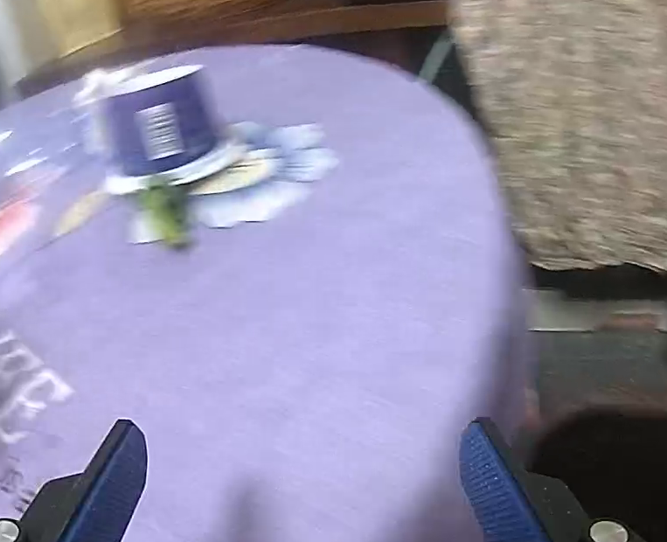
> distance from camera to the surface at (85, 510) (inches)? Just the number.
3.1
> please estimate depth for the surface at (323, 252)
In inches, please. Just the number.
9.7
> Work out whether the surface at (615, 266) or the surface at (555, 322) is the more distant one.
surface at (555, 322)
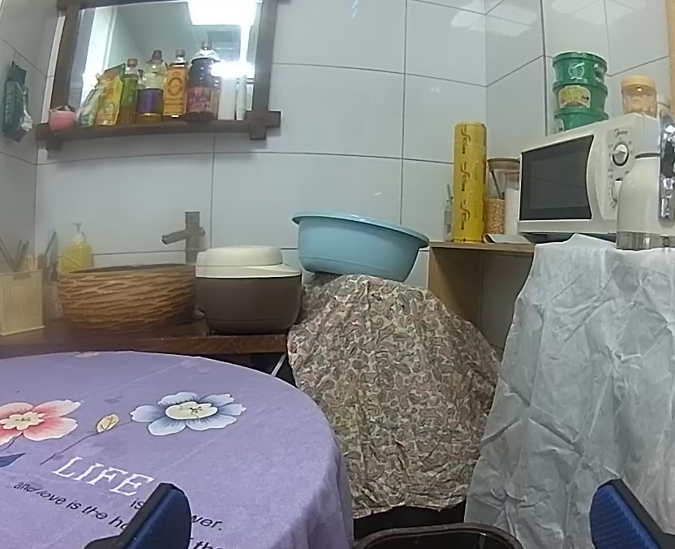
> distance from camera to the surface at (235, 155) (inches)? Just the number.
58.2
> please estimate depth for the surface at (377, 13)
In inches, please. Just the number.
60.0
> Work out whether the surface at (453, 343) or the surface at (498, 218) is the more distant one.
surface at (498, 218)
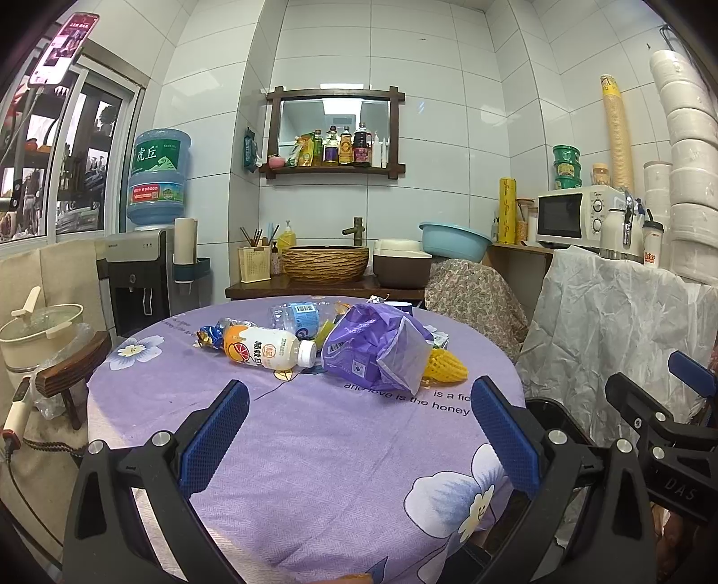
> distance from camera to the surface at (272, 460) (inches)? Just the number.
8.7
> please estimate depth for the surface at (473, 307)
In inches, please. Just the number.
41.0
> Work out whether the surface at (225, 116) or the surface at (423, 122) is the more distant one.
surface at (423, 122)
